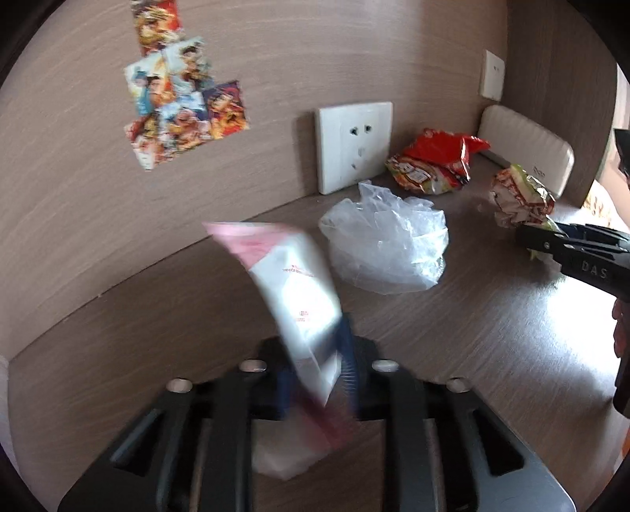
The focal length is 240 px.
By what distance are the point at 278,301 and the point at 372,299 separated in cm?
8.5

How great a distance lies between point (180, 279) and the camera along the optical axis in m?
0.172

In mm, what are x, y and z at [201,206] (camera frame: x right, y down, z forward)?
(-92, -47, 181)

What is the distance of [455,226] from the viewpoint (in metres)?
0.194

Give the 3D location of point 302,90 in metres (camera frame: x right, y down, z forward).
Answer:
(-0.008, -0.136, 0.155)

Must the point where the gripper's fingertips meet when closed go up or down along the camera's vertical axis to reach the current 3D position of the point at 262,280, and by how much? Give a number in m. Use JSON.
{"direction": "up", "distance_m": 0.029}

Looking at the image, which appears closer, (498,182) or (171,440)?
(171,440)

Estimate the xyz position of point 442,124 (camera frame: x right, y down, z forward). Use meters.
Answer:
(0.170, -0.185, 0.250)

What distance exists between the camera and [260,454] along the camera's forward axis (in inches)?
3.71

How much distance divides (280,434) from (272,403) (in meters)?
0.059

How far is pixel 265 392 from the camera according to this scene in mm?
69

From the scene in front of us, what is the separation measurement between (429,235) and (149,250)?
0.214m

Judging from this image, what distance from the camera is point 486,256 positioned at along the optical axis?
0.168 meters

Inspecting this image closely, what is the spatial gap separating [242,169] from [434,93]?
0.237m

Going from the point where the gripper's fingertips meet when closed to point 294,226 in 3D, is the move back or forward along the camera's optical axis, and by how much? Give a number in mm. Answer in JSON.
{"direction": "forward", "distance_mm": 72}

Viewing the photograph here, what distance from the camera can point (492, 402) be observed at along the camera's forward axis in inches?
3.79

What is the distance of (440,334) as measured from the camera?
13.1cm

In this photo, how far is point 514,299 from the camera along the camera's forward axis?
5.46 inches

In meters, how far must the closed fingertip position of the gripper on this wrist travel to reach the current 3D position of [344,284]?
0.043

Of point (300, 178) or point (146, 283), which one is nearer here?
point (146, 283)

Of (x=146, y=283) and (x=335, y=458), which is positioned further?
(x=146, y=283)

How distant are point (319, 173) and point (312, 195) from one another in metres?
0.025

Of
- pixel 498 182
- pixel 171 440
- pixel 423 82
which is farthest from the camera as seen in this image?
pixel 423 82

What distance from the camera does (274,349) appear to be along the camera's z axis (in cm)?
8.9

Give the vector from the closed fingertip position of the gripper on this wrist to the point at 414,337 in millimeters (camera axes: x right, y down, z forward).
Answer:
(60, 9, 2)

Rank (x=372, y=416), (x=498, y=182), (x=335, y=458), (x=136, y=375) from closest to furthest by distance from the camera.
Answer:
(x=372, y=416)
(x=335, y=458)
(x=136, y=375)
(x=498, y=182)

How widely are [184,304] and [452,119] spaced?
0.377m
